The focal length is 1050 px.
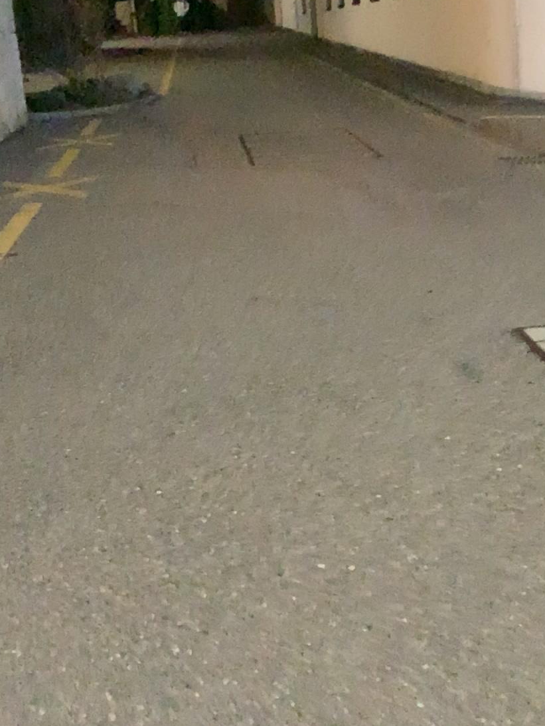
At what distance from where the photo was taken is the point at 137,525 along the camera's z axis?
3067mm

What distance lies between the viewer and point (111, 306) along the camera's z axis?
493 centimetres

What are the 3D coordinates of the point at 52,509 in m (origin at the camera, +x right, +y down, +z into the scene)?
(-0.65, 0.43, 3.17)

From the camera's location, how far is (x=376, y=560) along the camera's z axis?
2826 millimetres

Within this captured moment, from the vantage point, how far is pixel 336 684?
2361 millimetres

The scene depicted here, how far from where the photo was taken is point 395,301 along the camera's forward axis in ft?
15.4

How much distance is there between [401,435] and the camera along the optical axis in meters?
3.53

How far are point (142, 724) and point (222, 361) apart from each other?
2.09 m

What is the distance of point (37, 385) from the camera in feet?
13.5

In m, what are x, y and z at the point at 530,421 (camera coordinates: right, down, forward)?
(0.87, 0.19, 3.58)

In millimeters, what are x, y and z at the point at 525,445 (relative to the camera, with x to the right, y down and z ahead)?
(806, 261, 3412)

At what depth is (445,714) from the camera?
225 centimetres

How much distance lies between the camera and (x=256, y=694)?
92.4 inches
